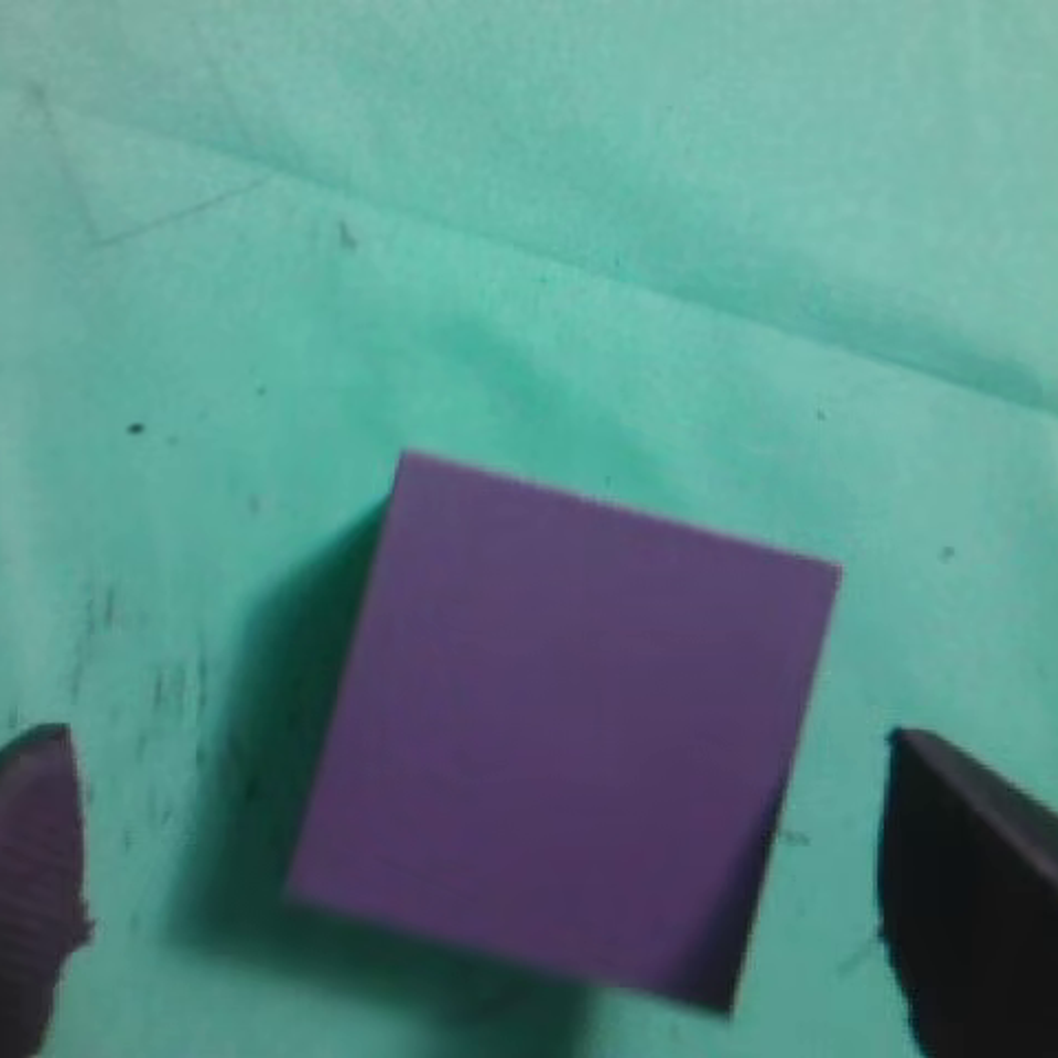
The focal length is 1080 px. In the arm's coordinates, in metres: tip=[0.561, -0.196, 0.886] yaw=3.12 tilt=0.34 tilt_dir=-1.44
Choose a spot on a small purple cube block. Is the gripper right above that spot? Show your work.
Small purple cube block: at (565, 752)
Spot straight below the gripper: (476, 681)
Offset right in the picture ≈ 0.011 m
Offset up in the picture ≈ -0.009 m
Picture right, in the arm's axes = (cos(yaw), sin(yaw)) = (cos(3.12), sin(3.12)) = (-1.000, 0.022)
Picture up, in the arm's axes = (-sin(yaw), cos(yaw)) = (-0.022, -1.000)
Move = offset right · picture right + offset up · picture up = 0.011 · (-1.000, 0.022) + (-0.009) · (-0.022, -1.000) = (-0.011, 0.009) m
Goal = tip + move = (0.561, -0.196) + (-0.011, 0.009) = (0.550, -0.187) m
Length of the move = √((-0.011)² + 0.009²) = 0.014 m
Lined up (within 0.02 m)? 0.014 < 0.02, so yes
